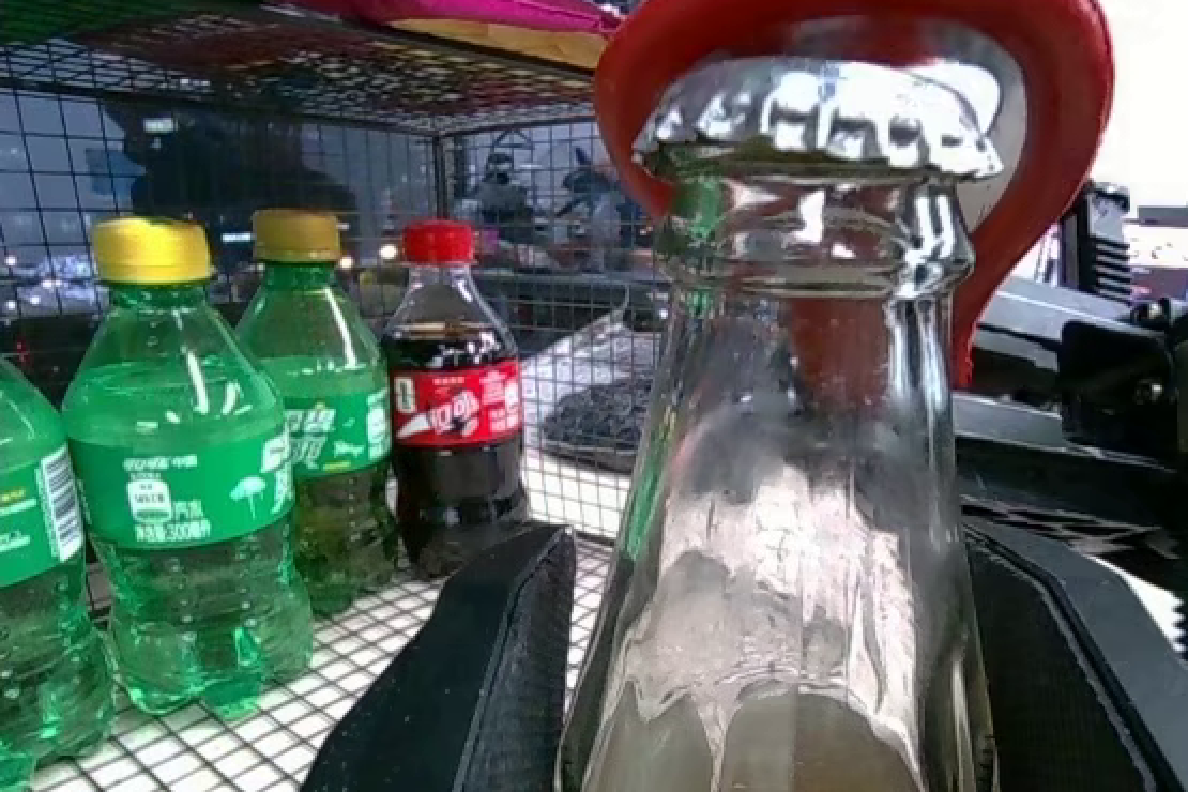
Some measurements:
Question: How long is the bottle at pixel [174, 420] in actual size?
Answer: Best guess, 169 mm.

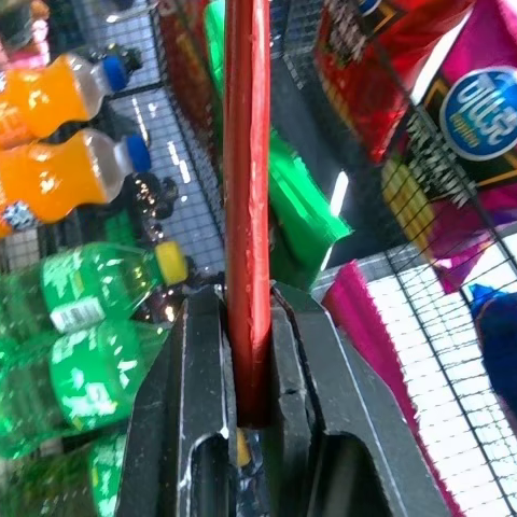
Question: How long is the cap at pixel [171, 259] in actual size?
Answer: Best guess, 30 mm.

